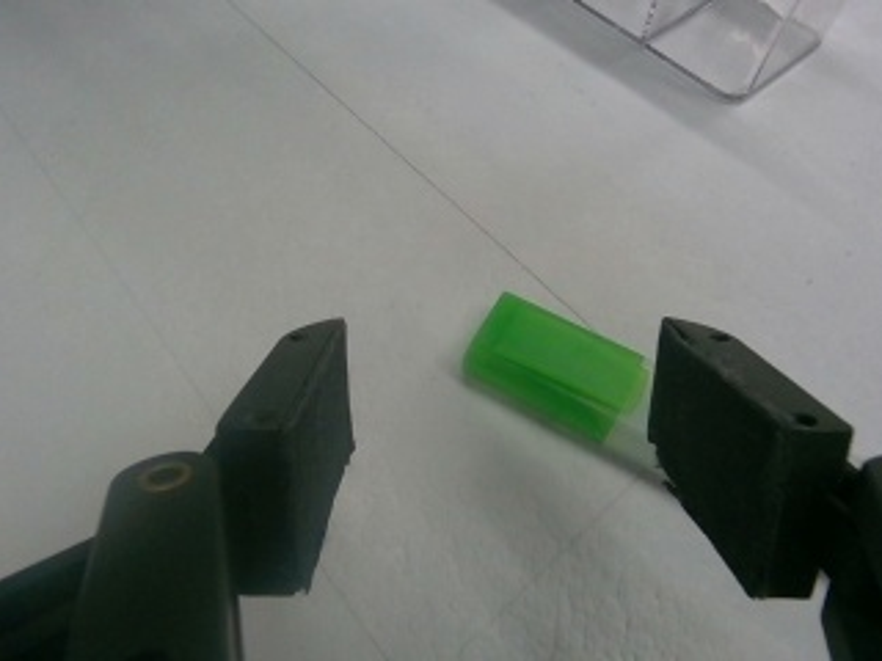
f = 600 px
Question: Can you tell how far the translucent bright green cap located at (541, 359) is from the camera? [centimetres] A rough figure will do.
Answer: 15 centimetres

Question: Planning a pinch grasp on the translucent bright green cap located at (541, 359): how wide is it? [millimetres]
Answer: 24 millimetres

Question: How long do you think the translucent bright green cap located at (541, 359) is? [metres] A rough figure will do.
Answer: 0.04 metres

